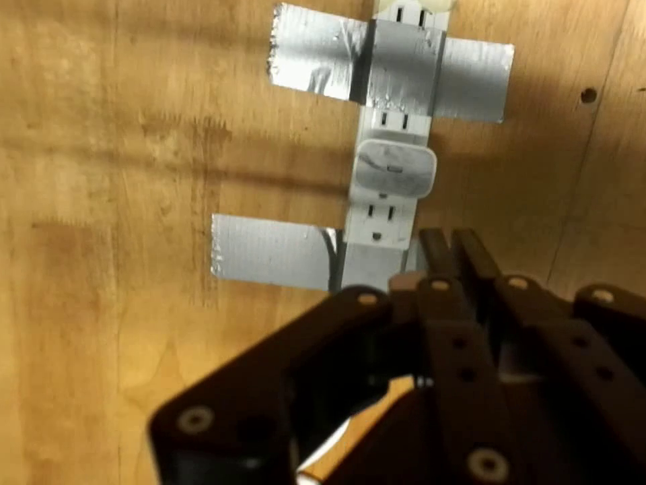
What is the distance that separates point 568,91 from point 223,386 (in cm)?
29.9

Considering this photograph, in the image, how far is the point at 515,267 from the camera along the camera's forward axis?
13.38 inches

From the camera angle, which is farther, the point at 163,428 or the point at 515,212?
the point at 515,212

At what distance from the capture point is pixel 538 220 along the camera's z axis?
329mm

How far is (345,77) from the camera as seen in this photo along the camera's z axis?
0.312 meters

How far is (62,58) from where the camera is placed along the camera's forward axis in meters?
0.326

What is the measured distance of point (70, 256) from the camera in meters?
0.365

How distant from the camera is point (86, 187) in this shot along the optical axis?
0.349 meters

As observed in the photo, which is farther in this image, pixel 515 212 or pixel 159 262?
pixel 159 262

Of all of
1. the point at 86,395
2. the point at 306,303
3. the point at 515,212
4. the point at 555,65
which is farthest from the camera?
the point at 86,395

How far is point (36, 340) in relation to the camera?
38.7 cm

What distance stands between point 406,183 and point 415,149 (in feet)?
0.069

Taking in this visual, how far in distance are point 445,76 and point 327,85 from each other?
0.245 ft

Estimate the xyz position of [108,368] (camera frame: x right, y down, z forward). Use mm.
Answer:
(-161, 95, 389)

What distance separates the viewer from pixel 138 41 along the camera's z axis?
0.318 m

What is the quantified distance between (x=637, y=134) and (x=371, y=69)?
0.593ft

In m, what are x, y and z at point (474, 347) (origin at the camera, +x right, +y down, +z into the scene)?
(0.029, 0.020, 0.093)

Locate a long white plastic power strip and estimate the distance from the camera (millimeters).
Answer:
(399,236), 311 millimeters
